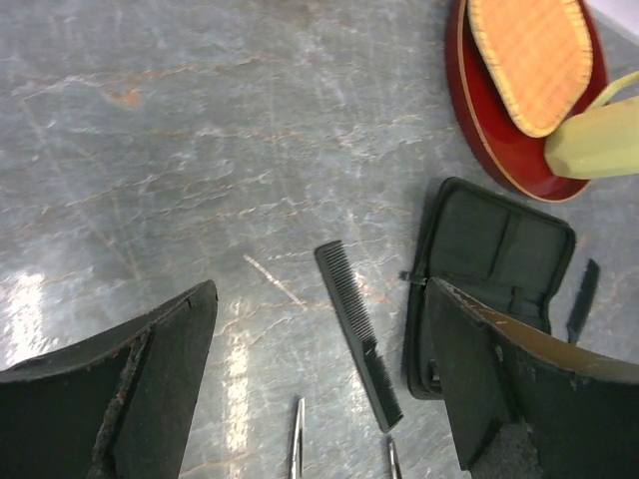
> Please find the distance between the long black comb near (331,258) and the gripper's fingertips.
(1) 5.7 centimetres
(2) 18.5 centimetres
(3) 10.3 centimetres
2
